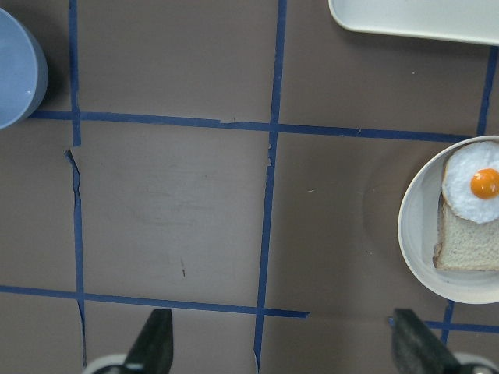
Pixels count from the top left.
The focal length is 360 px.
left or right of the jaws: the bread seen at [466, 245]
right
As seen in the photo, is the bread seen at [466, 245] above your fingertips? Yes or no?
yes
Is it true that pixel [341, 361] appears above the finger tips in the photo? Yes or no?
no
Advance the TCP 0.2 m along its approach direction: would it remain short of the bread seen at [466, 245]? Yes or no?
yes
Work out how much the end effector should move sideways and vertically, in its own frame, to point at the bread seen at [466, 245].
0.245 m right; 0.043 m down
